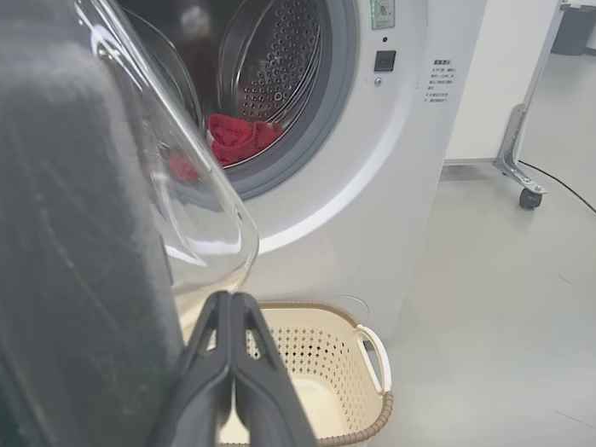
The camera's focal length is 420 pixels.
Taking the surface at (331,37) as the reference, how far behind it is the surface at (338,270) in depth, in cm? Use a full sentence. Seen from the camera, the surface at (338,270) lies further off than the surface at (331,37) by about 13.6cm.
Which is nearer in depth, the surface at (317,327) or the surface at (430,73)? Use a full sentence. Out of the surface at (317,327) and the surface at (430,73), closest to the camera is the surface at (430,73).
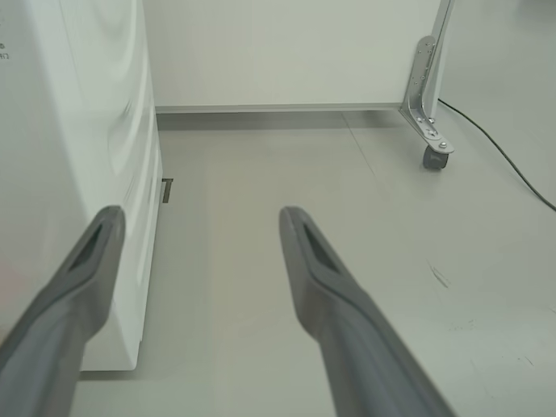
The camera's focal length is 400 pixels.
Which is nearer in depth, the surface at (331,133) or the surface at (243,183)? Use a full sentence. Out of the surface at (331,133) and the surface at (243,183), closest to the camera is the surface at (243,183).
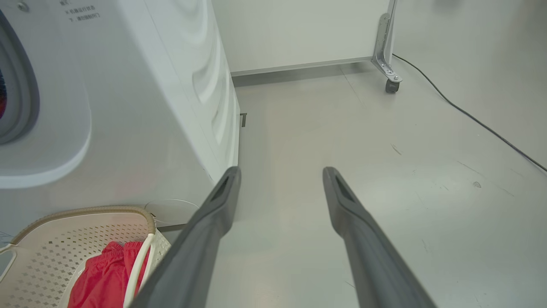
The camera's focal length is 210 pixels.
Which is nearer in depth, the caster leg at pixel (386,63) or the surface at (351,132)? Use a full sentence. Out of the caster leg at pixel (386,63) and the surface at (351,132), closest to the camera is the surface at (351,132).
